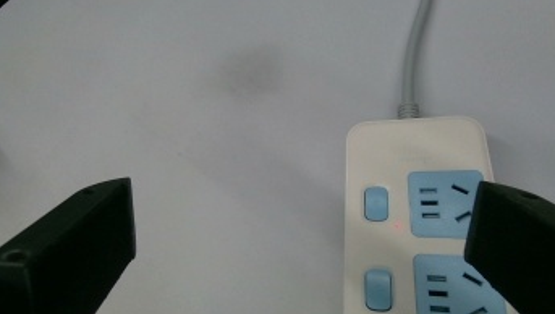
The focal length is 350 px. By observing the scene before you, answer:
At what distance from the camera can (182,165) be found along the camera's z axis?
0.258 metres

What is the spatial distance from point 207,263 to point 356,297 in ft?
0.321

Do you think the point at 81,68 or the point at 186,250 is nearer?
the point at 186,250

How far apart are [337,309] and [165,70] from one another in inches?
9.55

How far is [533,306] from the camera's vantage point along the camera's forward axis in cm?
7.6

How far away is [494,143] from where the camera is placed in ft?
0.680

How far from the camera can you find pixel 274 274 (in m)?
0.204

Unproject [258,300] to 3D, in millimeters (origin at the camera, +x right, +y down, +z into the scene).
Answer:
(-11, 82, 200)

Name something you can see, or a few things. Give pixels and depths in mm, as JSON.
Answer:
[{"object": "power strip", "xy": [429, 237], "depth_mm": 166}]

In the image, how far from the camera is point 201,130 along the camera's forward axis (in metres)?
0.269

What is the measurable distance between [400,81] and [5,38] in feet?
1.543

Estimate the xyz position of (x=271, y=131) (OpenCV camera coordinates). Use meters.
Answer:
(-0.005, -0.018, 0.251)

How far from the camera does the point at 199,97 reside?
0.937 ft

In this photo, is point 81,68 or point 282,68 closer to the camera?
point 282,68

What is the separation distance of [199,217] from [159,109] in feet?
0.361

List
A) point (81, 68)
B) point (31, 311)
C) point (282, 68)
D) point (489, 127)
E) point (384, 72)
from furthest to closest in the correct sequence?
point (81, 68) > point (282, 68) > point (384, 72) > point (489, 127) > point (31, 311)

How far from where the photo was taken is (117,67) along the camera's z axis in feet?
1.099

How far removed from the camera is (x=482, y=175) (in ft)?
0.570
